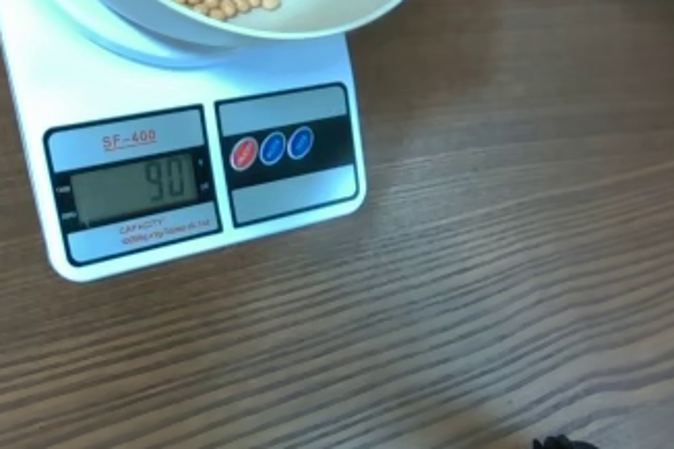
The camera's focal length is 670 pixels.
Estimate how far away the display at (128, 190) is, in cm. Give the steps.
Actual span ≈ 5.1 cm
Edges: (74, 202), (194, 176)
Apparent span = √((194 − 74)² + (202 − 176)²) = 123 px
Depth = focal length × actual span / apparent span = 670 × 5.1 / 123 = 27.8 cm
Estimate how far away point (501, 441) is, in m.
0.38
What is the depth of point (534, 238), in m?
0.39
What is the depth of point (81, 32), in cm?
25.4
